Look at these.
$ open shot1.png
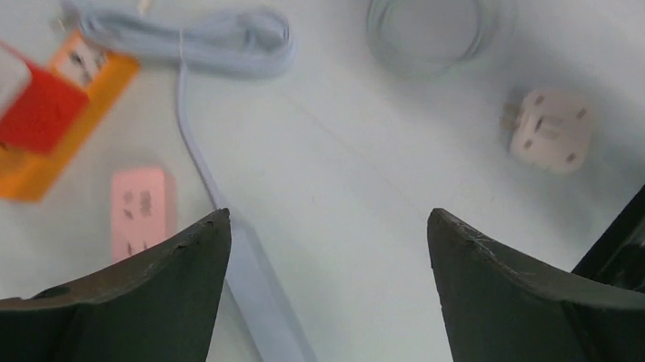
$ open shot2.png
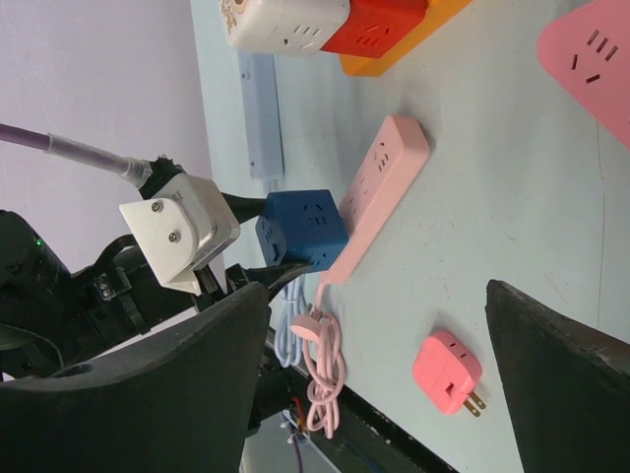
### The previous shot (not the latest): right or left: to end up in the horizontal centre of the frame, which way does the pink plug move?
Right

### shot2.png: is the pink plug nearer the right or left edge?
Right

